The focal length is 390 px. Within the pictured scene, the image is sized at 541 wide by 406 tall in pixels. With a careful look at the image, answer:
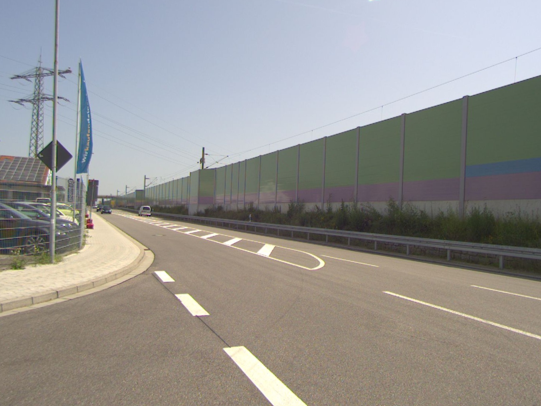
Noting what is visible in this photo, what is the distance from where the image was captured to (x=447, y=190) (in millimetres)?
19100

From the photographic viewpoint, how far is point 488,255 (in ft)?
50.2

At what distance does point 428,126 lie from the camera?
66.5 ft

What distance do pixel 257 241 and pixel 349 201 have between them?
31.5 ft

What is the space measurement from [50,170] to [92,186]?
52.0 feet

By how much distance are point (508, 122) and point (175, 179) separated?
60.8 metres

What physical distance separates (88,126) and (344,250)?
12426 millimetres

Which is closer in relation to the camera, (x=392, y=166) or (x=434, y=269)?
(x=434, y=269)

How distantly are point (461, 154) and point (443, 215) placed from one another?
277cm

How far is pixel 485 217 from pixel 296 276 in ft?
35.8

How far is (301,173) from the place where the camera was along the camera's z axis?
3114 centimetres

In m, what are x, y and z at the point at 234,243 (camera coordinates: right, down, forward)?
(-1.56, 1.65, 16.47)

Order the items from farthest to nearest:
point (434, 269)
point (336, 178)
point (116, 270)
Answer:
point (336, 178) → point (434, 269) → point (116, 270)

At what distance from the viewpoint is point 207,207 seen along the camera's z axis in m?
49.7

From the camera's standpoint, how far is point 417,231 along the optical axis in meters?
19.0

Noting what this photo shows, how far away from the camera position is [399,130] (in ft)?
72.1

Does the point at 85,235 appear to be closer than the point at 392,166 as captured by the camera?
Yes

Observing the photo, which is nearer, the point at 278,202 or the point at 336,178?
the point at 336,178

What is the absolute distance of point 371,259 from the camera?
12994 mm

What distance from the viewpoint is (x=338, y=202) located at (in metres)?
26.5

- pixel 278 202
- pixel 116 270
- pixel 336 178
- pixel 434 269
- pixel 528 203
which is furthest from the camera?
pixel 278 202

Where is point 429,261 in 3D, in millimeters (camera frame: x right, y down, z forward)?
(5366, 1926, 13765)

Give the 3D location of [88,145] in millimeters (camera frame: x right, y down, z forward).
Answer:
(-8286, -2520, 17331)
